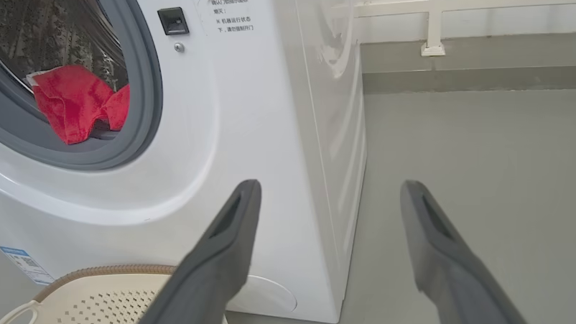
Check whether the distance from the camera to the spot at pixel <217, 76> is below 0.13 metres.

no

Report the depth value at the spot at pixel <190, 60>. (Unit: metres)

0.295

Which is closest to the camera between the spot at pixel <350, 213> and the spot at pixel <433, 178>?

spot at pixel <350, 213>

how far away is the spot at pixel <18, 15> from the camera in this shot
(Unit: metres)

0.502

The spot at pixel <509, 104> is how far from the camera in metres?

0.794

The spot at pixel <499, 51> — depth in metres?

0.869

